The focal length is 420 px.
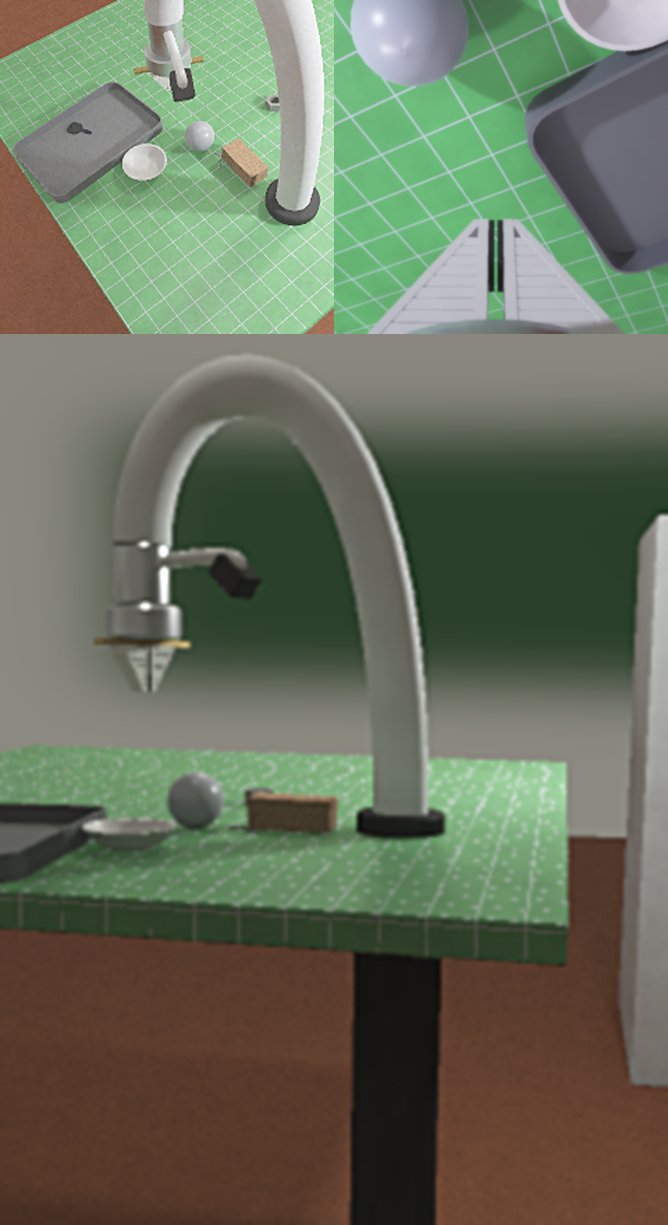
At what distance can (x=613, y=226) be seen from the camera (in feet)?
1.107

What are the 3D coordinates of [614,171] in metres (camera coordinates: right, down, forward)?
(0.081, 0.003, 0.302)

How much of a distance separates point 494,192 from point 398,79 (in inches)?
5.39

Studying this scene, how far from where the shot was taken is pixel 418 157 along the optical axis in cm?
29.2

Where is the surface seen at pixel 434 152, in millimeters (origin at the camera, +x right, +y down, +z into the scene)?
(-46, -10, 290)

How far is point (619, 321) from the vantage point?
1.403 ft

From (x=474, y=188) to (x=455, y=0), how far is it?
150 millimetres

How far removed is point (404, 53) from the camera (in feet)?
0.609

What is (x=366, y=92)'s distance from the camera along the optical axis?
259mm

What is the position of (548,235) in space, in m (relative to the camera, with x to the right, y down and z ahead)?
(0.039, 0.056, 0.345)

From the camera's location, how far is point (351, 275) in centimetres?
36.8

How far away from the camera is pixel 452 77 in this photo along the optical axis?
25.6cm

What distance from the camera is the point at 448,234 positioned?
34.0 cm

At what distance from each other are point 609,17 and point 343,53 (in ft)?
0.495

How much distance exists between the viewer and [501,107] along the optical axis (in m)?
0.270
